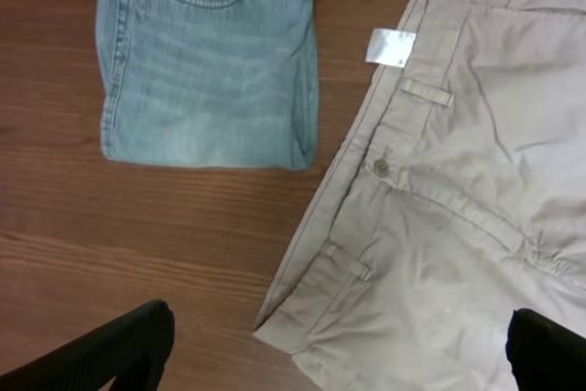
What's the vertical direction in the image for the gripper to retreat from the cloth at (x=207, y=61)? down
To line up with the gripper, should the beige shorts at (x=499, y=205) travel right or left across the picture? left
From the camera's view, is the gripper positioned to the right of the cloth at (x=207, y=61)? yes
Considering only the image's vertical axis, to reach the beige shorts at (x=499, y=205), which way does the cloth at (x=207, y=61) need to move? down
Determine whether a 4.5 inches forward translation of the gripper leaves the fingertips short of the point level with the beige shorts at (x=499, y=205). yes
